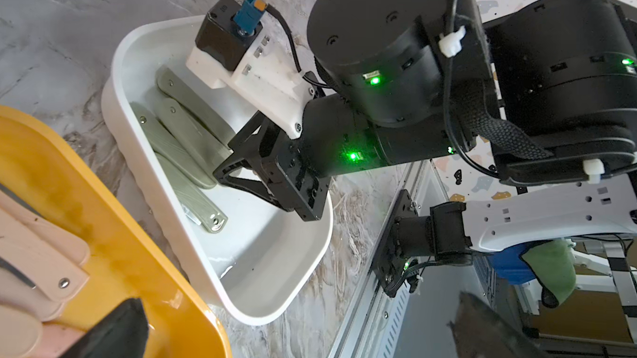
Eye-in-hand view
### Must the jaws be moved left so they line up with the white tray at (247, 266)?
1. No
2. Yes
2

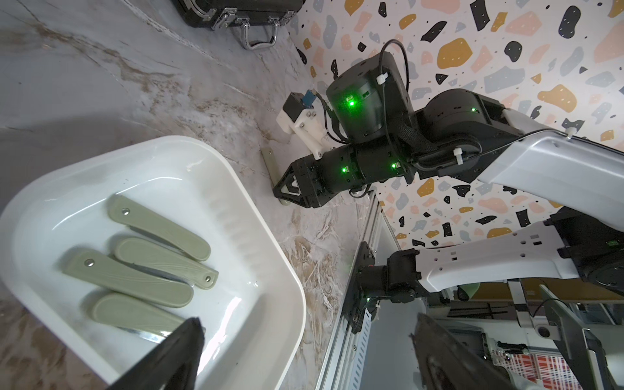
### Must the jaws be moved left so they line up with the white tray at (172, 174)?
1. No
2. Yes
2

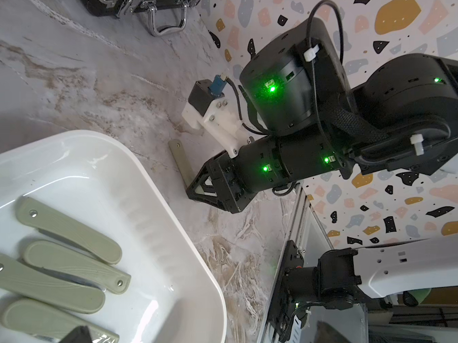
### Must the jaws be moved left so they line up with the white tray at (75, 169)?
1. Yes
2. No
1

